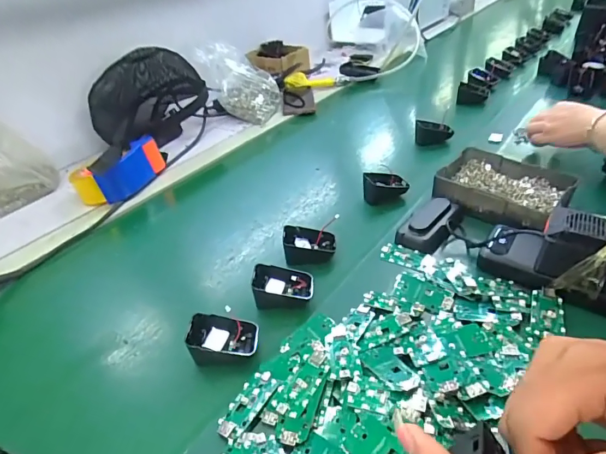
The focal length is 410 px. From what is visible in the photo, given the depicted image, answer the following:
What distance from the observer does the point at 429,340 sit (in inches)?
15.75

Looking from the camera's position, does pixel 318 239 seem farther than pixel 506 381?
Yes

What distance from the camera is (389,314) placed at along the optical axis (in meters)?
0.435

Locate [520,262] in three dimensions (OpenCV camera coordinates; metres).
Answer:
(0.242, 0.040, 0.461)

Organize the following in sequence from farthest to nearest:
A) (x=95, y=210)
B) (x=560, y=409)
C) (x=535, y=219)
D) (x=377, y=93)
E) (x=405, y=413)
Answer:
(x=377, y=93)
(x=95, y=210)
(x=535, y=219)
(x=405, y=413)
(x=560, y=409)

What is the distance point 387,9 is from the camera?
49.63 inches

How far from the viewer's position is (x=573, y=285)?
0.432 metres

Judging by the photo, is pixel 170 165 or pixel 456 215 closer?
pixel 456 215

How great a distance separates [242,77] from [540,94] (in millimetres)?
696

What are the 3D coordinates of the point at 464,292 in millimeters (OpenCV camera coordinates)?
(178, 72, 455)

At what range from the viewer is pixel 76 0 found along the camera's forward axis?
60.91 inches

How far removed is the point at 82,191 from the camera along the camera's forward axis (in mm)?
713

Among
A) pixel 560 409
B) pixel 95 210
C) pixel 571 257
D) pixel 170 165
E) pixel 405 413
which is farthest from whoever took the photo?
pixel 170 165

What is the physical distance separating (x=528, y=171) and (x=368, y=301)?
1.099ft

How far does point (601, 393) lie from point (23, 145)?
891mm

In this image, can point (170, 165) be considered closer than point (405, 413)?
No

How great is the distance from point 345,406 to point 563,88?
2.987 feet

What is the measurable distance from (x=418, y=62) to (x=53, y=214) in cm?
102.0

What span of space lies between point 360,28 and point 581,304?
4.299 feet

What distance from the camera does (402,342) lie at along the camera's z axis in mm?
403

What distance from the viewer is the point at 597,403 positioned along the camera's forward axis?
0.596 feet

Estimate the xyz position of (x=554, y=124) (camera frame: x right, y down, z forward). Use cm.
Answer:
(40.0, -16.4, 65.6)

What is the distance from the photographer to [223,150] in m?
0.890
